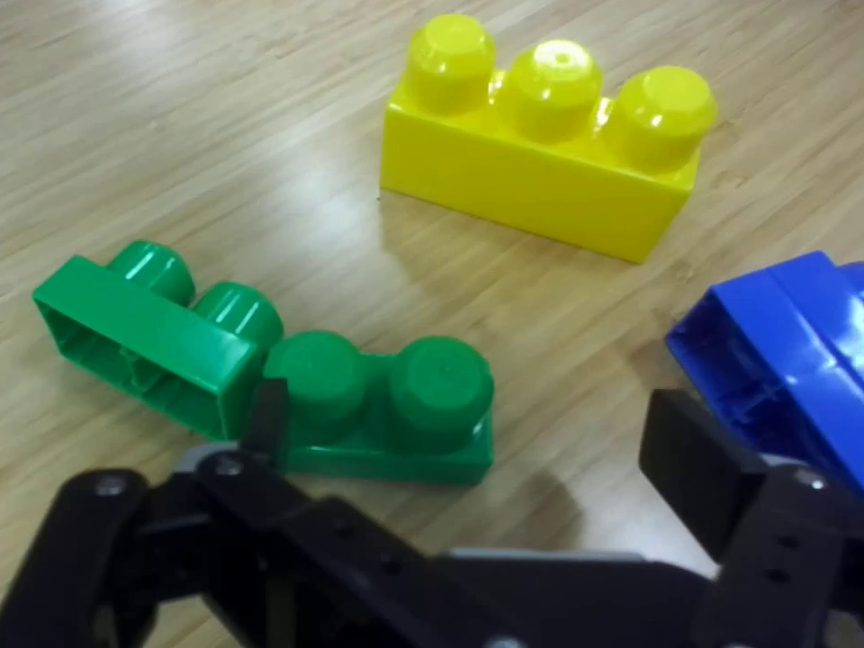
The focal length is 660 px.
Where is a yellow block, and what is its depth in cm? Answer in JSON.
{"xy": [536, 175], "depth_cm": 20.5}
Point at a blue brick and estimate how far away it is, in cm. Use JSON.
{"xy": [819, 369], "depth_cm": 16.7}
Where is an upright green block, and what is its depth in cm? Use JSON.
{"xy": [397, 454], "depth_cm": 16.8}
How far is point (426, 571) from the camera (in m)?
0.08
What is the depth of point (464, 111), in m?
0.20
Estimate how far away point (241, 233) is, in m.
0.23
